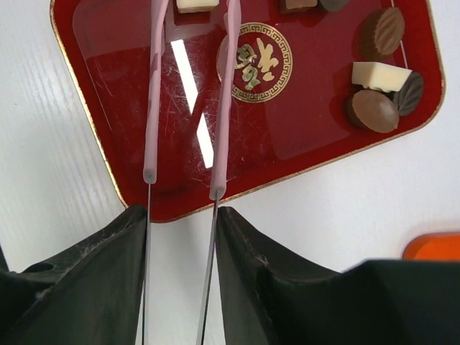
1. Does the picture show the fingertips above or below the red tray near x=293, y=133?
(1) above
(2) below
2
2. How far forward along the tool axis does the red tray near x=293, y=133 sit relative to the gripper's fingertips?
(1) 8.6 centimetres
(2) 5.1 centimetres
1
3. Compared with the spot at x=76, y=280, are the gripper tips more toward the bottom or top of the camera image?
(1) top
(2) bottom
1
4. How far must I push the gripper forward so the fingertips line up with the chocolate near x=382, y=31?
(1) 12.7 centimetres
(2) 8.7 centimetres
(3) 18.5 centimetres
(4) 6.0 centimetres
1
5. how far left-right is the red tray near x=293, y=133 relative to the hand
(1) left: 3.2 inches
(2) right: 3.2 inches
2
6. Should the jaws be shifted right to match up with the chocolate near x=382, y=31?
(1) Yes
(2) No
1
